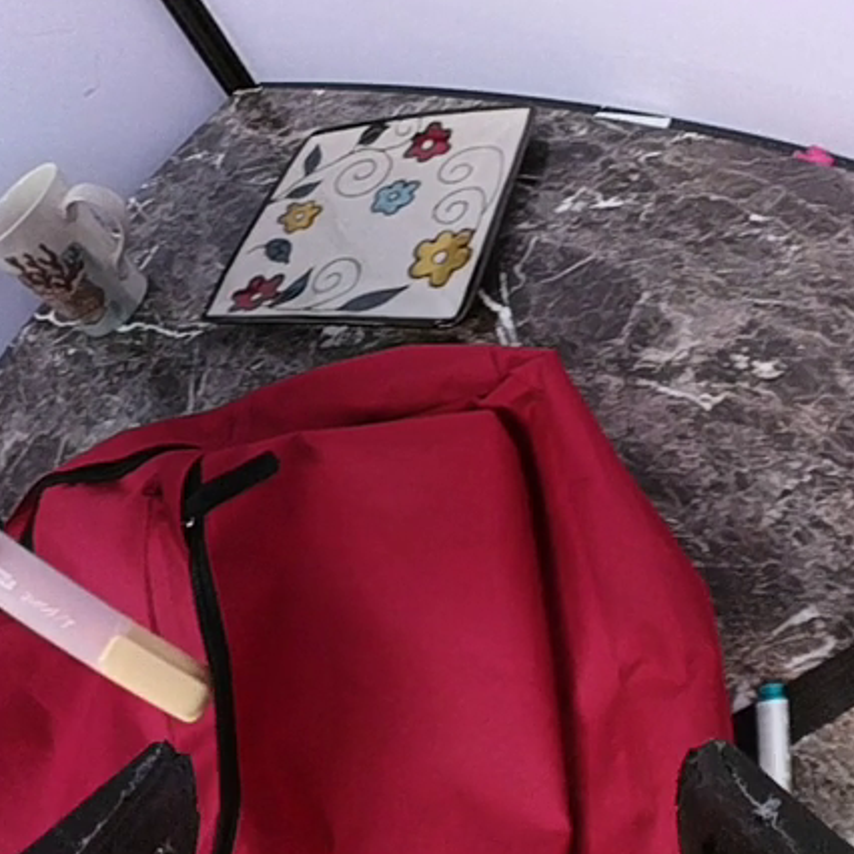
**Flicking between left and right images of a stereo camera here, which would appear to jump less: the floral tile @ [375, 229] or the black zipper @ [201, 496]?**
the floral tile

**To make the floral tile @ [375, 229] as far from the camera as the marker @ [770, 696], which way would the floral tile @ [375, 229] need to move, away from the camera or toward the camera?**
toward the camera

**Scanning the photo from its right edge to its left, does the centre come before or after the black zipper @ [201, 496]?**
before

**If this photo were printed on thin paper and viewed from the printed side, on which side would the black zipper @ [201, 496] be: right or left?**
left

